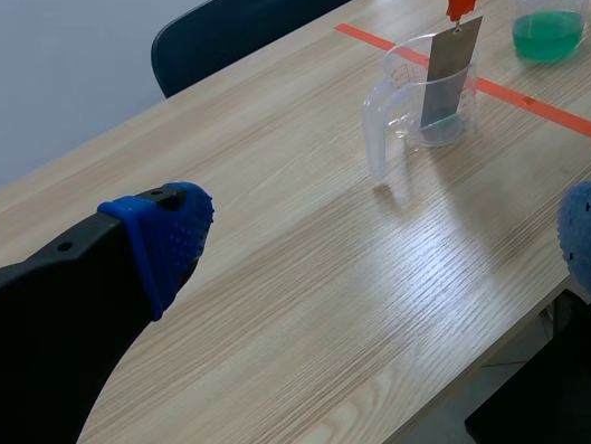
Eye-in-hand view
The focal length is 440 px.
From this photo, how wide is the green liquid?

Approx. 7.3 centimeters

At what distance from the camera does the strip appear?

Approx. 41.1 centimeters

